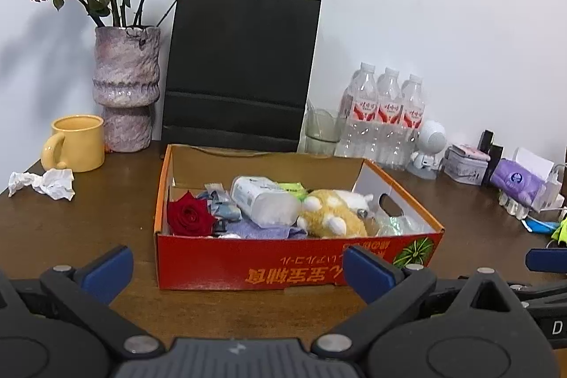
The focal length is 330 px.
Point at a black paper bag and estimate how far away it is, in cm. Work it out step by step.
Location: (235, 66)
Edges: (168, 60), (309, 81)
Apparent span = √((309 - 168)² + (81 - 60)²) = 143 px
Actual span ≈ 24.9 cm
Depth = focal length × actual span / apparent span = 330 × 24.9 / 143 = 57.5 cm
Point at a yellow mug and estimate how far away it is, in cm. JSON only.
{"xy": [75, 143], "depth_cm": 48.9}
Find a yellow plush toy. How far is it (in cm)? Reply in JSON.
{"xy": [333, 217], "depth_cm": 38.4}
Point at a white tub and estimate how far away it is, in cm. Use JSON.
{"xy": [265, 201], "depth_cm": 41.7}
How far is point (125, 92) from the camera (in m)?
0.55
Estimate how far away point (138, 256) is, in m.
0.35
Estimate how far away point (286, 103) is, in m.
0.57
